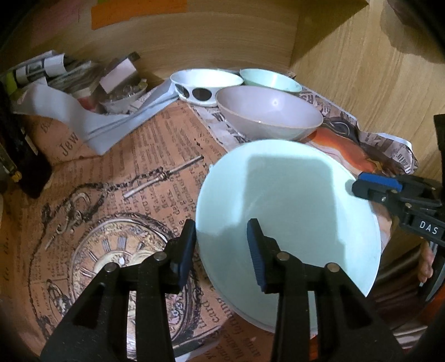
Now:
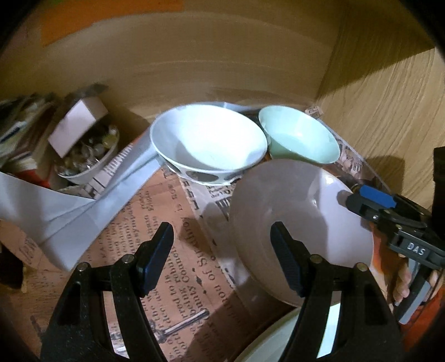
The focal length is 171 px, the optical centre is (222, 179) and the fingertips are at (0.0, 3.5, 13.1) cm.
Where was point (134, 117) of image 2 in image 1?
[155, 78]
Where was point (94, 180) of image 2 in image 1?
[130, 106]
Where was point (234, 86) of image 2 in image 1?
[224, 57]
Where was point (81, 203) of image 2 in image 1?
[119, 118]
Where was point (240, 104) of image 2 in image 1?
[229, 69]
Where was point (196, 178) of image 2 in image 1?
[198, 97]
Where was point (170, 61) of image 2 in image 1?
[180, 42]
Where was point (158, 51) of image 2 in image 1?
[172, 36]
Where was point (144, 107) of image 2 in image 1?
[162, 71]
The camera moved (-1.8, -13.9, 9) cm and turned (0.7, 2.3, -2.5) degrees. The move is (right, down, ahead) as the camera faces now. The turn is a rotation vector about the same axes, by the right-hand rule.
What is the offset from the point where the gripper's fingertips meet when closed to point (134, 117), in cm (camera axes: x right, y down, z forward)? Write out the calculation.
In image 1: (155, 78)
Lens distortion: too large to triangulate
Depth by eye: about 23.0 cm
Right of the camera: about -13.9 cm
Down from the camera: about -9.8 cm
From the fingertips = (right, down, depth) - fingertips = (-13.9, -9.8, 23.0) - (0.0, 3.5, 13.1) = (-13.9, -13.3, 9.9) cm
Between the fingers? no
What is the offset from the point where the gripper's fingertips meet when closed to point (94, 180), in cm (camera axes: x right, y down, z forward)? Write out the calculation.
In image 1: (130, 106)
Lens distortion: too large to triangulate
Depth by eye: about 16.1 cm
Right of the camera: about -15.3 cm
Down from the camera: about 0.0 cm
From the fingertips = (right, down, depth) - fingertips = (-15.3, 0.0, 16.1) - (0.0, 3.5, 13.1) = (-15.3, -3.5, 3.0) cm
Between the fingers? no
